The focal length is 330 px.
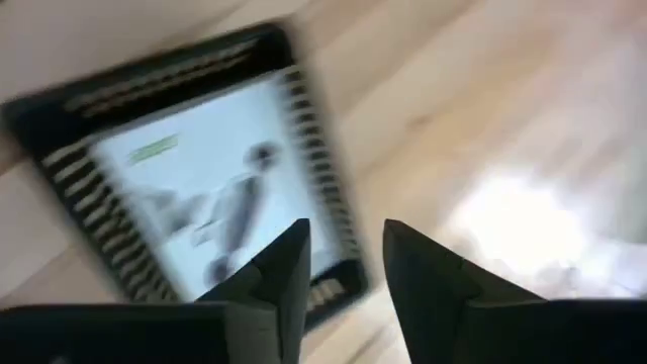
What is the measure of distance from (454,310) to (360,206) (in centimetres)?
15.1

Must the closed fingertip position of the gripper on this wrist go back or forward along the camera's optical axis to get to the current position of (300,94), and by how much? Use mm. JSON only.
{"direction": "forward", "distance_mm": 70}

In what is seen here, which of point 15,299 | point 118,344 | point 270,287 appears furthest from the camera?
point 15,299

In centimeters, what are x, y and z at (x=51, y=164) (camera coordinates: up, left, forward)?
(0.8, 12.1, 14.6)

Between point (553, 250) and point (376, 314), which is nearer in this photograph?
point (376, 314)

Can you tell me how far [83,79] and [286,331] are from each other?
0.143 metres

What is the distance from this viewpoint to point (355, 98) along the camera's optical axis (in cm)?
19.0

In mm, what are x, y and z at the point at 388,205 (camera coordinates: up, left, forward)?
(-16, -45, 221)

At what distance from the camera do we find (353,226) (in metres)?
0.216

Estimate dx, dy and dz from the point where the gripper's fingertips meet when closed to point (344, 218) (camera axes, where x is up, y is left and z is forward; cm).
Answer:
(-0.5, -0.4, 10.3)

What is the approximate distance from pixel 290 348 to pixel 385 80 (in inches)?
6.36

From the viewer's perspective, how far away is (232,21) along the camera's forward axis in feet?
0.521

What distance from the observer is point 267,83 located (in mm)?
172

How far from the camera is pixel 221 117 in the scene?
0.556 feet

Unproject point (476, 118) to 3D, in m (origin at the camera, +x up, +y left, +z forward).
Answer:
(0.045, -0.109, 0.232)

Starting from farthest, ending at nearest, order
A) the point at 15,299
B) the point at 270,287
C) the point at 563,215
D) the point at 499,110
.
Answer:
the point at 563,215 → the point at 499,110 → the point at 15,299 → the point at 270,287

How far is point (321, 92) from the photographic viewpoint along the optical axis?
0.181 meters

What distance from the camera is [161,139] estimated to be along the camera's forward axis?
0.161 metres

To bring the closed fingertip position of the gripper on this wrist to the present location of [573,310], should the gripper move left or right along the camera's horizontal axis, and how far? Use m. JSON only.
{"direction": "right", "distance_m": 0.018}

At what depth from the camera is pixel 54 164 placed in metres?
0.147

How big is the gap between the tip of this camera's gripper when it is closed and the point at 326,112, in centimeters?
9.5

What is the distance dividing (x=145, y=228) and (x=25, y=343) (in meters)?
0.145

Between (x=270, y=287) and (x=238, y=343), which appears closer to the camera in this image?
(x=238, y=343)

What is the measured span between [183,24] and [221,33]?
1.7cm

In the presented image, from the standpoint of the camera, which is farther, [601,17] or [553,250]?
[553,250]

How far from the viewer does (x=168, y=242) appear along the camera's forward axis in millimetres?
176

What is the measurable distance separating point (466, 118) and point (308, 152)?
0.117 m
